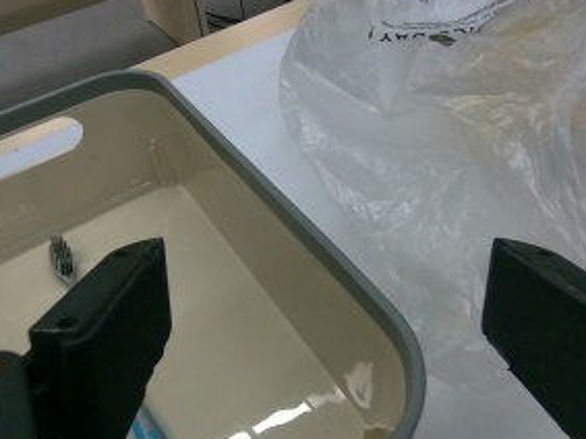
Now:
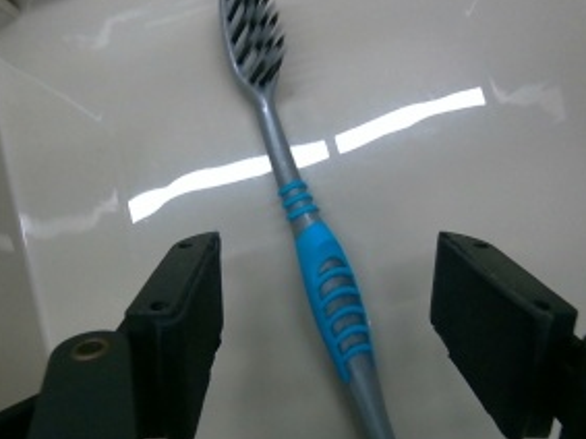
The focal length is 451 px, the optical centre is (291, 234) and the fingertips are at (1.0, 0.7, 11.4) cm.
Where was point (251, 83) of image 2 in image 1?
[62, 275]
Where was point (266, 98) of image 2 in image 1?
[67, 274]
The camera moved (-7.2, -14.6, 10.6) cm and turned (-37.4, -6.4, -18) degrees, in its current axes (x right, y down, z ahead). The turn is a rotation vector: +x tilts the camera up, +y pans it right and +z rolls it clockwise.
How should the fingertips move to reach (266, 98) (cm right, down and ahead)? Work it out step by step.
In image 1: (67, 274)
Lens distortion: small
Without the rotation = (67, 274) rotated by (37.4, 6.4, 18) degrees = (135, -124)
Parallax in y = -124 - 98 = -222 px
Pixels from centre = -124 - 234 = -358 px
Depth = (focal length * move down - pixels from centre * move ahead) / parallax = (451 * (-14.6) - (-358) * 10.6) / (-222) = (-6584.6 - (-3794.8)) / (-222) = -2789.8 / (-222) = 12.6 cm
Right of the camera = (x - centre x) * depth / focal length = (266 - 291) * 12.6 / 451 = -0.7 cm
Down from the camera = (y - centre y) * depth / focal length = (98 - 234) * 12.6 / 451 = -3.8 cm
From the fingertips = (right, down, depth) - fingertips = (-0.7, -3.8, 12.6) - (1.0, 0.7, 11.4) = (-1.7, -4.5, 1.2) cm
Would the fingertips close on that exact spot? no
